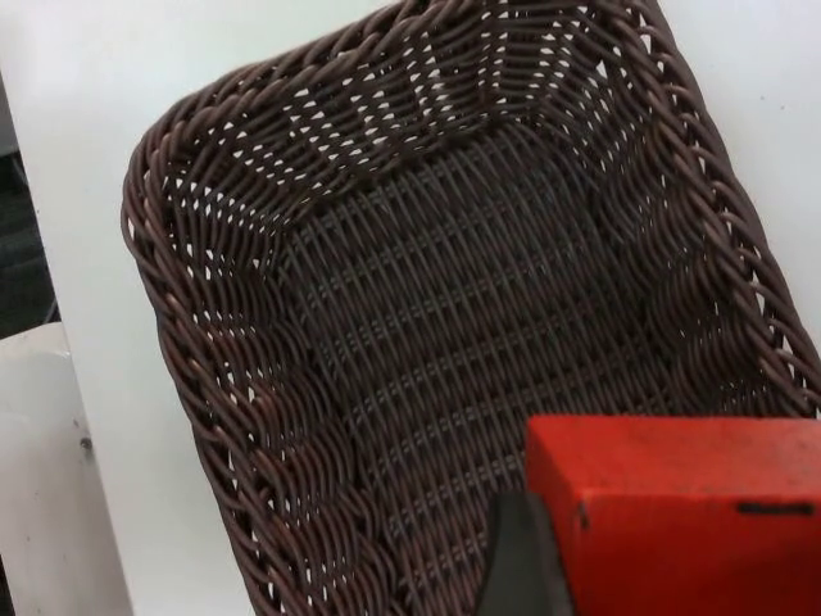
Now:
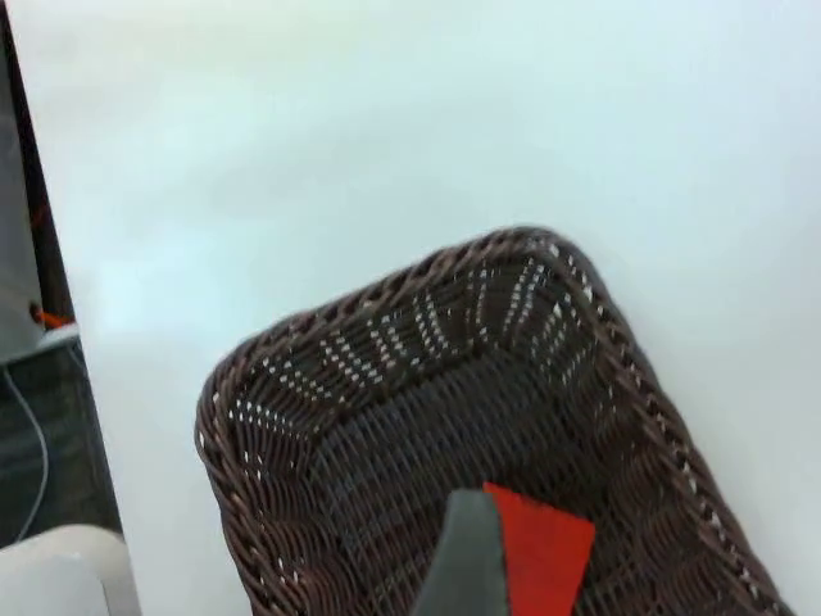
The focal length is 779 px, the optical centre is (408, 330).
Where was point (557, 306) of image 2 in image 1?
[602, 63]
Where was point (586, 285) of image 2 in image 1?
[644, 30]
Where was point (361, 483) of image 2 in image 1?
[338, 287]
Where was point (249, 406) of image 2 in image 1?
[193, 186]
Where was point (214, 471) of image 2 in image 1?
[146, 265]
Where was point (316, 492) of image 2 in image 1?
[284, 295]
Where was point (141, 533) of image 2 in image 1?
[83, 336]
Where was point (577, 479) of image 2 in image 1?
[608, 293]
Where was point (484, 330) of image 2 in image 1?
[503, 99]
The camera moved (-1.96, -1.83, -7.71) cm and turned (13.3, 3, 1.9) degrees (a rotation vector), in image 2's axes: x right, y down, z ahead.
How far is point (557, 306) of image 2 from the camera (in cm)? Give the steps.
In image 1: (602, 63)
Lens distortion: small
With the camera's turn undone = (602, 63) rotated by (-13.3, -3, -1.9) degrees = (545, 250)
Shift in y = 250 − 306 = -56 px
Pixels from centre = 250 − 330 = -80 px
Depth = (focal length × move down − pixels from centre × move ahead) ÷ shift = (779 × (-1.83) − (-80) × (-7.71)) ÷ (-56) = (-1425.57 − 616.8) ÷ (-56) = -2042.37 ÷ (-56) = 36.5 cm
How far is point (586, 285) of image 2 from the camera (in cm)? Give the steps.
In image 1: (644, 30)
Lens distortion: small
With the camera's turn undone = (644, 30) rotated by (-13.3, -3, -1.9) degrees = (581, 220)
Shift in y = 220 − 285 = -65 px
Pixels from centre = 220 − 330 = -110 px
Depth = (focal length × move down − pixels from centre × move ahead) ÷ shift = (779 × (-1.83) − (-110) × (-7.71)) ÷ (-65) = (-1425.57 − 848.1) ÷ (-65) = -2273.67 ÷ (-65) = 35.0 cm
